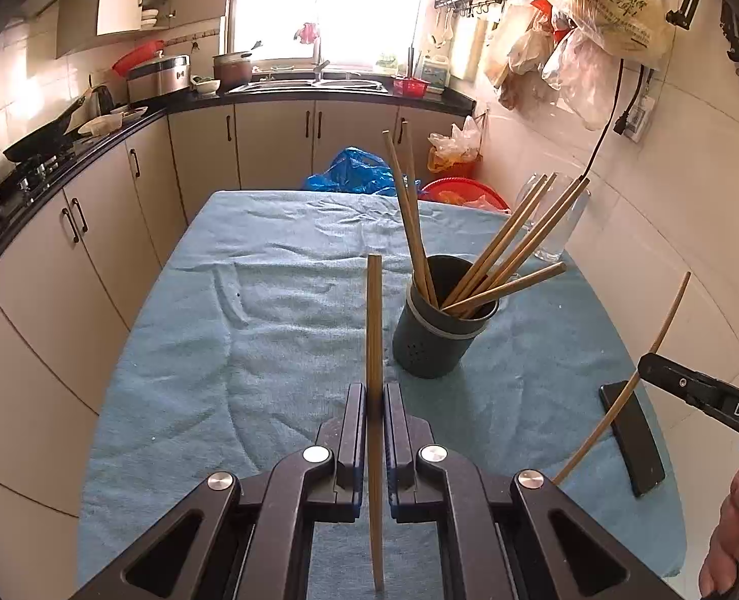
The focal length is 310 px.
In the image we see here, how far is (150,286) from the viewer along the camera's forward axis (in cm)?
118.4

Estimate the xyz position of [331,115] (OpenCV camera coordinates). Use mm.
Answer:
(-168, -818, 1204)

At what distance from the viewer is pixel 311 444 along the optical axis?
246 millimetres

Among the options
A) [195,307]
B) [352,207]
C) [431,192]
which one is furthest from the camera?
[431,192]

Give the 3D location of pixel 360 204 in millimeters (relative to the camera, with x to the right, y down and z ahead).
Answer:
(-16, -170, 536)

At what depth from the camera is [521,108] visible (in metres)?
0.82

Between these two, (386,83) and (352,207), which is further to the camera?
(386,83)

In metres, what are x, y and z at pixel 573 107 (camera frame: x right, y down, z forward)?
(0.453, -0.439, 0.487)

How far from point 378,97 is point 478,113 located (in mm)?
442

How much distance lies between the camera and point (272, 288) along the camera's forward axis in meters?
0.37

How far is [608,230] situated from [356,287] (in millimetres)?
593

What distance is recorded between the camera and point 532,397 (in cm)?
30.5

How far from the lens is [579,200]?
420mm

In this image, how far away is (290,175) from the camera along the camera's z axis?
139.3 centimetres

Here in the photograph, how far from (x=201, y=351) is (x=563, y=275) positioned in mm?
566

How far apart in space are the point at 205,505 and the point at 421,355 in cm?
25.0

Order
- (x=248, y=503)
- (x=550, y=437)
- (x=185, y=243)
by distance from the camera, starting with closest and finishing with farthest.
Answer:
(x=248, y=503)
(x=550, y=437)
(x=185, y=243)

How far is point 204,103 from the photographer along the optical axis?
106.6cm

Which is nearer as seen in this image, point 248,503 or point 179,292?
point 248,503

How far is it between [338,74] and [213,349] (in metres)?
1.74

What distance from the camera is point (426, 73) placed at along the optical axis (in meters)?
1.38

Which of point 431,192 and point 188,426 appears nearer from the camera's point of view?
point 188,426

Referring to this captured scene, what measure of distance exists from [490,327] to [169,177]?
1566 mm
